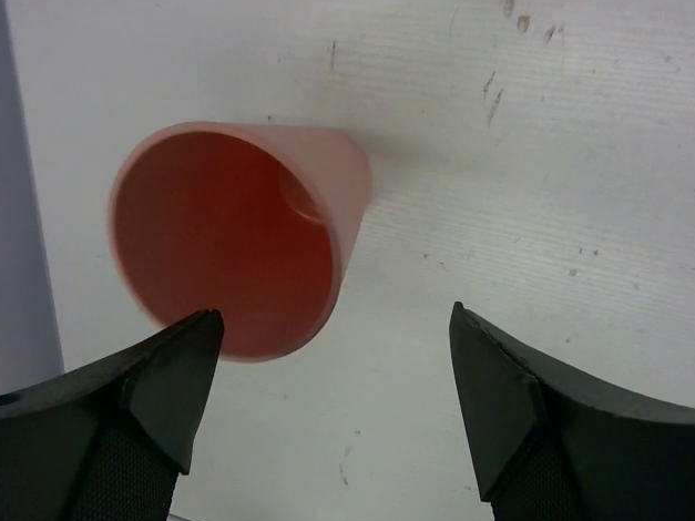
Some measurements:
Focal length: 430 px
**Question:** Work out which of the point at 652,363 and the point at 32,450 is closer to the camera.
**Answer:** Going with the point at 32,450.

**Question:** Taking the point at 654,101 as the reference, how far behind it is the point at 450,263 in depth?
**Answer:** Around 5.7 cm deeper.

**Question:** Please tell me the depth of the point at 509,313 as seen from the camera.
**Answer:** The point at 509,313 sits about 26.0 cm away.

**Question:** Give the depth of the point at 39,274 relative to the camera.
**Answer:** About 35.4 cm from the camera.

